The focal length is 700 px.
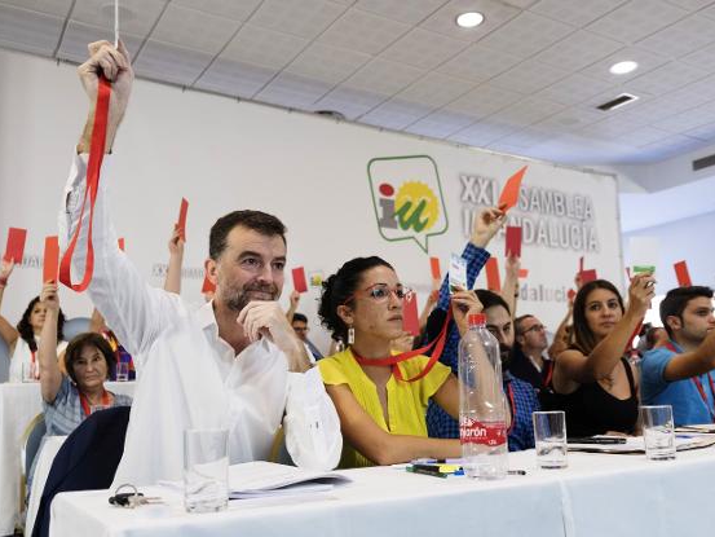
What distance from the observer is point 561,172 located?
7.10 metres

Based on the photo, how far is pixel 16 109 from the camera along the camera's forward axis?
449cm

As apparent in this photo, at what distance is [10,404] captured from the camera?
11.9 ft

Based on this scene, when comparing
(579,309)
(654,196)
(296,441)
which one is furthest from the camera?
(654,196)

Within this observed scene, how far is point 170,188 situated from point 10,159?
3.26 feet

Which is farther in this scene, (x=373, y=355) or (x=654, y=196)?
(x=654, y=196)

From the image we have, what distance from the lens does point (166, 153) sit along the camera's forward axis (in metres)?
4.94

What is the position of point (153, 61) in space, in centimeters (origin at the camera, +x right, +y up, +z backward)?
(-156, 158, -536)

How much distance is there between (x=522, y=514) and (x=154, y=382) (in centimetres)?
96

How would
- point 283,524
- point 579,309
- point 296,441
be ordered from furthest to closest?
1. point 579,309
2. point 296,441
3. point 283,524

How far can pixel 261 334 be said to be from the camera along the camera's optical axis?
156 cm

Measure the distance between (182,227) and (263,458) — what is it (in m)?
1.46

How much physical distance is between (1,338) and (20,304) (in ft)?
0.74

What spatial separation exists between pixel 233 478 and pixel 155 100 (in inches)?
170

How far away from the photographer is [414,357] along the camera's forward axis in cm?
222

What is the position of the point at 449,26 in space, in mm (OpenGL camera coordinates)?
(651, 1713, -4922)

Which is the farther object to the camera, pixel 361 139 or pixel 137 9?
pixel 361 139

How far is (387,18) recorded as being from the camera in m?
4.79

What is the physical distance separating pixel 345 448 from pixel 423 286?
4.12 metres

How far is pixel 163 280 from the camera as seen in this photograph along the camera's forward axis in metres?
4.78

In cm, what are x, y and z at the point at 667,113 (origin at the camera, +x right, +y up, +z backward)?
(307, 153, -681)

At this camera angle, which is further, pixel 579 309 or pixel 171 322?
pixel 579 309

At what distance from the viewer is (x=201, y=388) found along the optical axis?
66.1 inches
